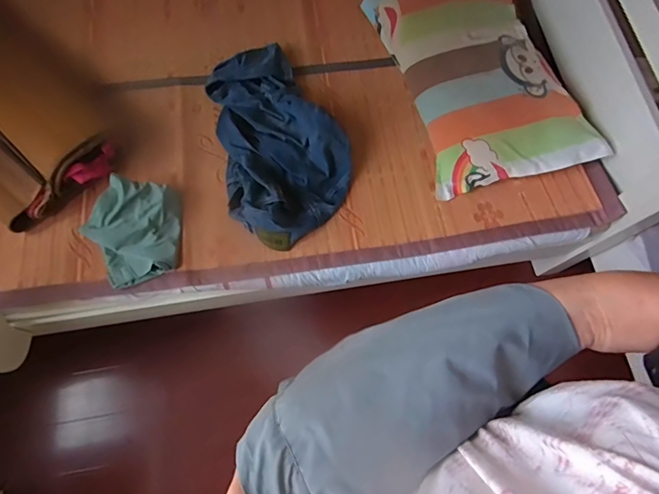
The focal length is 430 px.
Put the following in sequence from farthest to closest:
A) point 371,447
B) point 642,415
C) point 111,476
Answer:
point 111,476 > point 371,447 > point 642,415

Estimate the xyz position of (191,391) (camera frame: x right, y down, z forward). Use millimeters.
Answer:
(-501, 528, 1572)

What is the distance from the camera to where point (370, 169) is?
113.7cm

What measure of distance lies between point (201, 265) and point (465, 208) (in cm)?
65.8

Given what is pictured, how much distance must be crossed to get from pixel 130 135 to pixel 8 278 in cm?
44.3

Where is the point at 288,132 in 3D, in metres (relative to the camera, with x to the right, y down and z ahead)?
(-0.103, -0.292, 1.097)

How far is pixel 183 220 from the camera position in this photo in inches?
41.97

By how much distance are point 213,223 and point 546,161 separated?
82.0 centimetres

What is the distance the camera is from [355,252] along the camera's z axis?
3.383ft

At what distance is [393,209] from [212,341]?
86.7cm

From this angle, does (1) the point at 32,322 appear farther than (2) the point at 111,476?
No

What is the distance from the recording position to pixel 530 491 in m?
0.243

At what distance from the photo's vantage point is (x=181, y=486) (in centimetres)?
150.7

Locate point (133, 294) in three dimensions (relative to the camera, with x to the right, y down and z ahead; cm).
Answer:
(-46.1, 11.1, 101.4)

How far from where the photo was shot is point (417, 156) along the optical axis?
1149 mm

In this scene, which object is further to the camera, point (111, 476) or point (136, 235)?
point (111, 476)

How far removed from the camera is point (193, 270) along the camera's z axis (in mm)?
1012

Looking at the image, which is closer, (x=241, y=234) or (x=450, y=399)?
(x=450, y=399)

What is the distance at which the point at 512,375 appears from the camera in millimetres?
339

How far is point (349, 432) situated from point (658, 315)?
245 mm

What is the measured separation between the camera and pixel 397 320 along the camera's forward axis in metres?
0.405

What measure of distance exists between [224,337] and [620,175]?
1.296 meters

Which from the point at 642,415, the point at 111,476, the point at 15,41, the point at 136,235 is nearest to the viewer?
the point at 642,415
